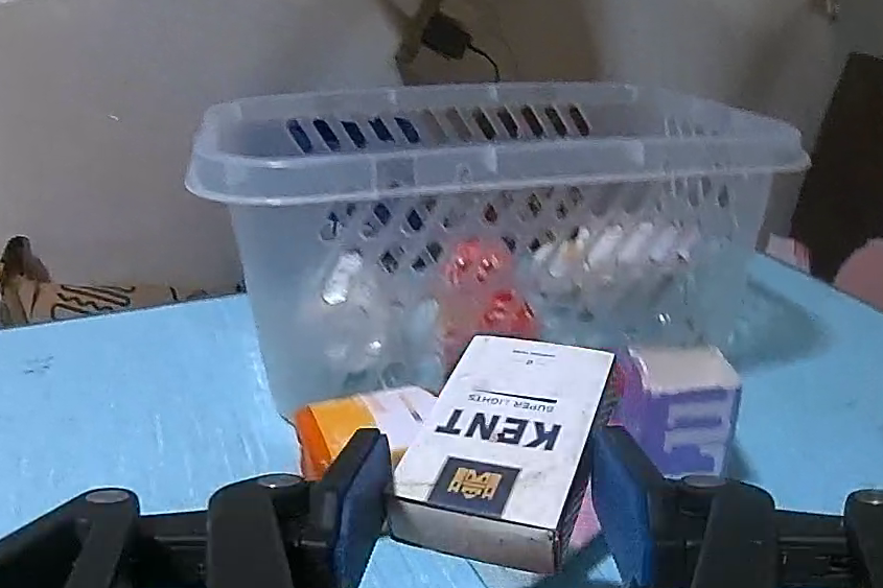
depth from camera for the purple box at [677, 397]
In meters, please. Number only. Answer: 0.270
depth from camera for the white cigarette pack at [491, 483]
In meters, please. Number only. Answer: 0.138
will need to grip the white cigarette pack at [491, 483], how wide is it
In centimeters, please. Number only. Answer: 3.2
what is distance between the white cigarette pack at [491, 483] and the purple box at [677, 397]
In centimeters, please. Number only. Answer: 14.9
